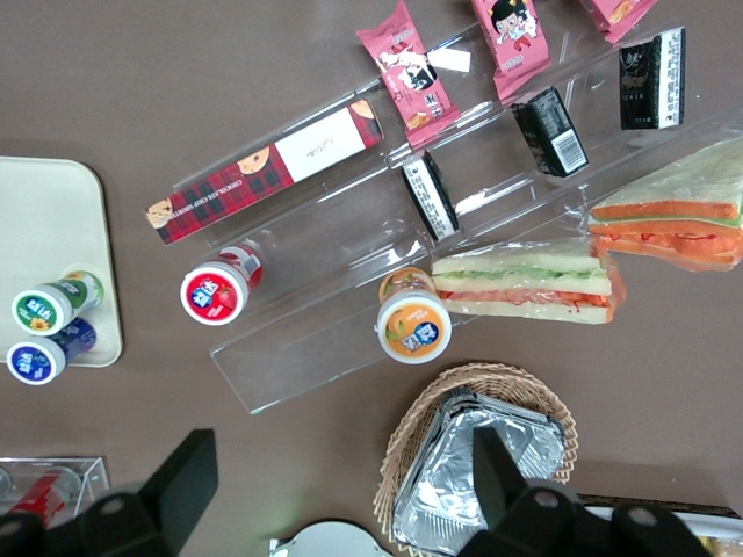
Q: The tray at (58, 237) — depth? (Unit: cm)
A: 54.5 cm
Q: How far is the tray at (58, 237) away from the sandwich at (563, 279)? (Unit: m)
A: 0.574 m
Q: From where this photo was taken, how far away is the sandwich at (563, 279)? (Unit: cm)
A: 30.9 cm
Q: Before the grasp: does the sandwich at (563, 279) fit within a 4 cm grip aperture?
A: No
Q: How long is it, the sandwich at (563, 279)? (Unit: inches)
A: 5.7 in
